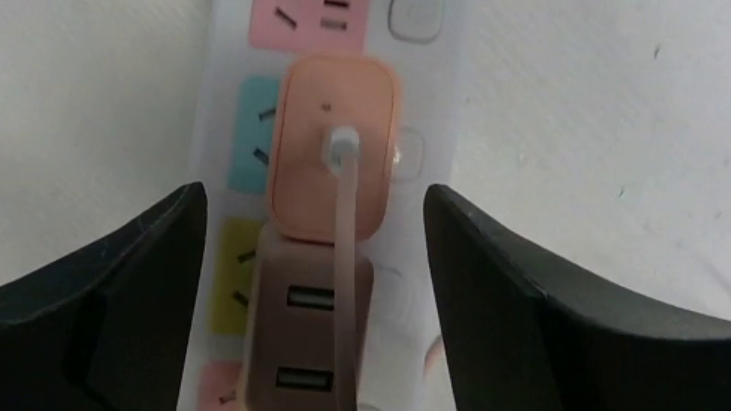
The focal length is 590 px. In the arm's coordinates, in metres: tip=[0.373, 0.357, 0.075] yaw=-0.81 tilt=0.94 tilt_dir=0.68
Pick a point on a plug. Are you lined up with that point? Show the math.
Plug: pixel (289, 380)
Where the gripper would land, going straight down: (314, 199)
Gap right in the picture ≈ -0.008 m
Gap up in the picture ≈ -0.037 m
Picture right, in the arm's axes = (cos(yaw), sin(yaw)) = (cos(-0.81), sin(-0.81)) = (0.689, -0.724)
Picture up, in the arm's axes = (-sin(yaw), cos(yaw)) = (0.724, 0.689)
Move = gap right × picture right + gap up × picture up = -0.008 × (0.689, -0.724) + (-0.037) × (0.724, 0.689) = (-0.032, -0.020) m
Target = tip + move = (0.373, 0.357) + (-0.032, -0.020) = (0.341, 0.337) m
Length of the move = √((-0.032)² + (-0.020)²) = 0.038 m
Lined up (within 0.02 m)? 0.038 ≥ 0.02, so no
